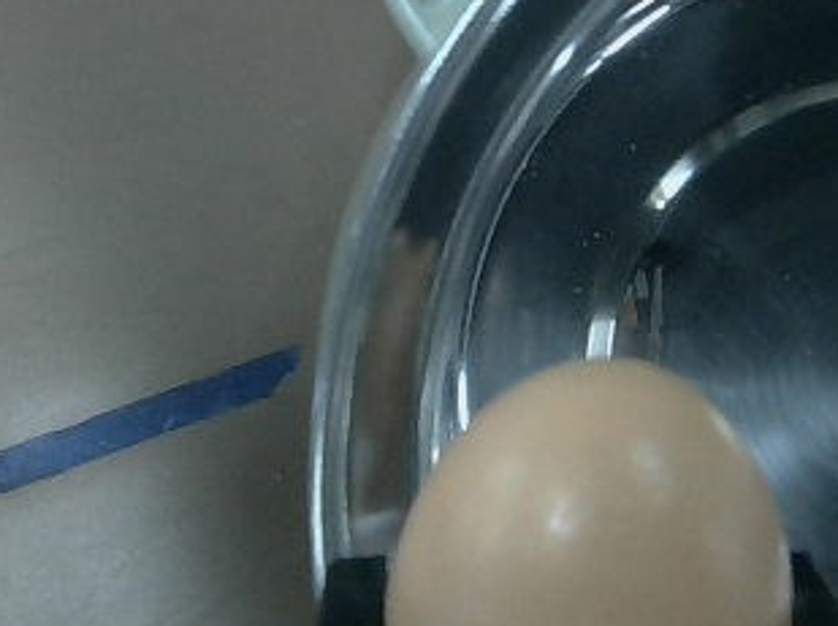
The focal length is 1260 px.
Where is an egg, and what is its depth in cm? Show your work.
Position in the image: (587, 600)
Edges: (389, 596), (790, 596)
Size in the image = 790 - 389 = 401 px
Real size ~ 4.2 cm
Depth = focal length * real size / size in the image = 1260 * 4.2 / 401 = 13.2 cm
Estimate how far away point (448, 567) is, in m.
0.130
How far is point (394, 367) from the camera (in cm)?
19.1
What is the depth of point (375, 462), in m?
0.190
